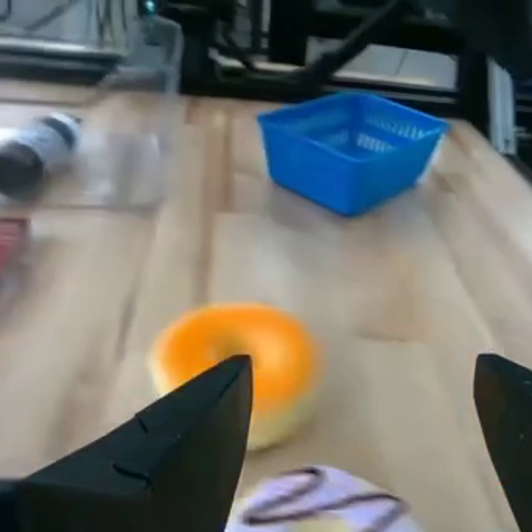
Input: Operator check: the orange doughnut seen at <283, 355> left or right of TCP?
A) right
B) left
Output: B)
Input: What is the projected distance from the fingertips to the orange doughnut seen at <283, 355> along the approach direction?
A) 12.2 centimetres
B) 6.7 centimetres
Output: A)
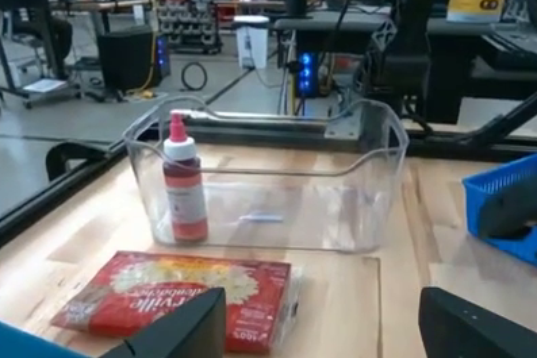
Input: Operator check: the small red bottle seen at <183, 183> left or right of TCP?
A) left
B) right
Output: A)
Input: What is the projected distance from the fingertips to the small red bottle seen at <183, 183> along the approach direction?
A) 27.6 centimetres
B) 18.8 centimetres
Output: A)
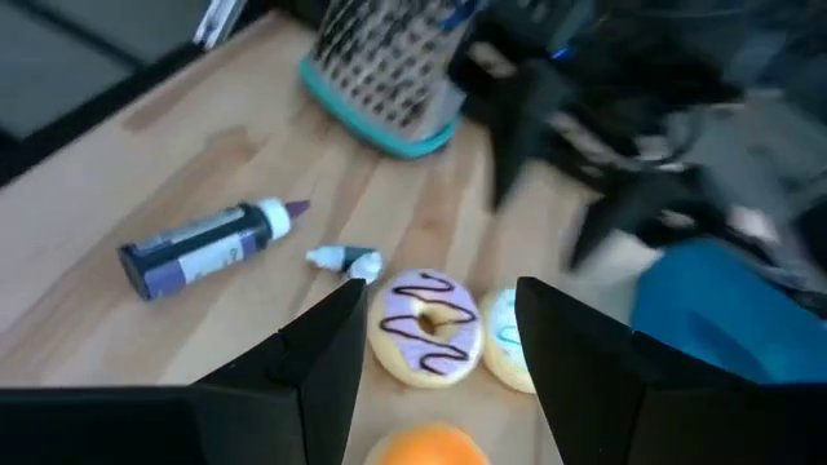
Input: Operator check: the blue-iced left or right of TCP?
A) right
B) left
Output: A)
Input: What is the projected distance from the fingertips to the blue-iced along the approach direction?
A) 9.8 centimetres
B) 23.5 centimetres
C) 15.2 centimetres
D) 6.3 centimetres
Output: C)
